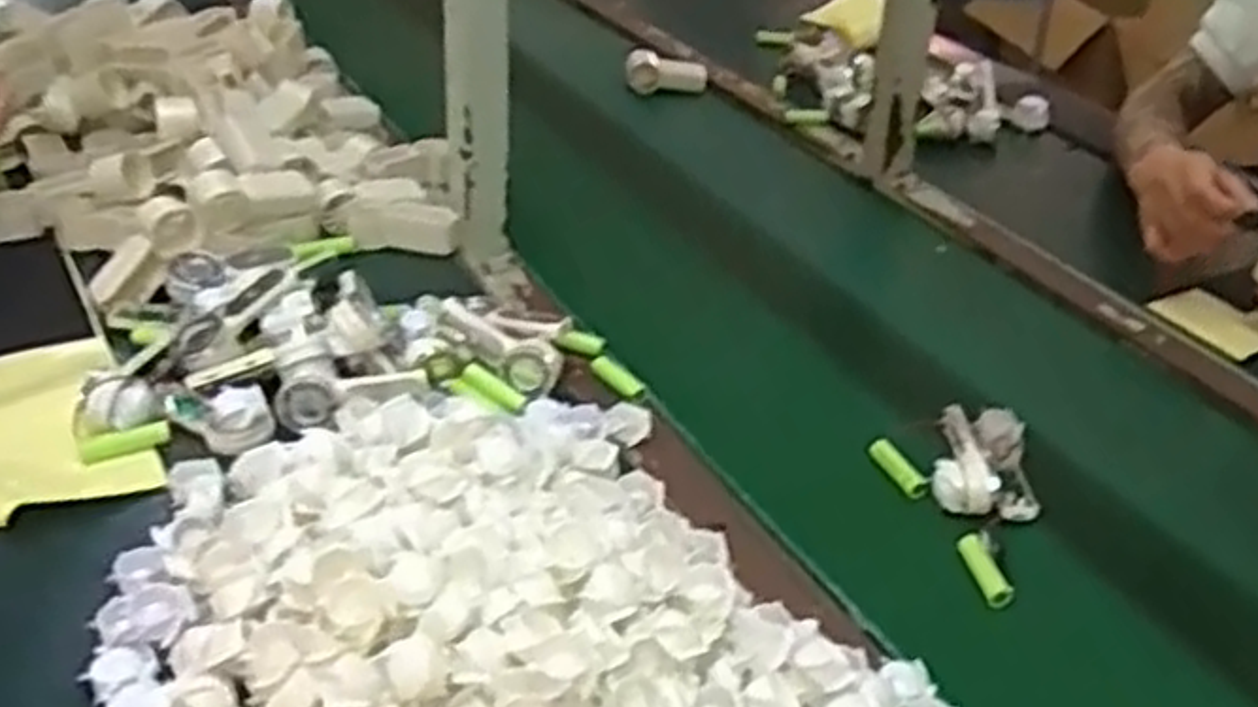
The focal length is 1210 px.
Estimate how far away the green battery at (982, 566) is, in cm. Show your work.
Opposite edges: (965, 533), (1003, 609)
Physical size ≈ 5.1 cm
Size in pixels = √((1003 − 965)² + (609 − 533)²) = 85 px
Depth = focal length × physical size / size in pixels = 1210 × 5.1 / 85 = 72.6 cm
